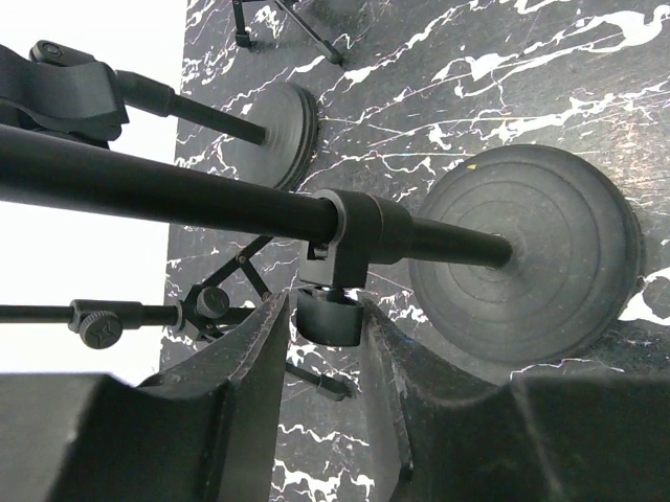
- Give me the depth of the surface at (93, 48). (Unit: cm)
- 52.6 centimetres
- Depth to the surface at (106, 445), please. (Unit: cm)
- 3.1 centimetres
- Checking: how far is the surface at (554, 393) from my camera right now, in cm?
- 3.3 centimetres
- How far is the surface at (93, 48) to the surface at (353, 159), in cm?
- 43.0 centimetres
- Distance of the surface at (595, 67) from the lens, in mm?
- 204 millimetres
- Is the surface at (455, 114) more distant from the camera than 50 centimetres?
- No
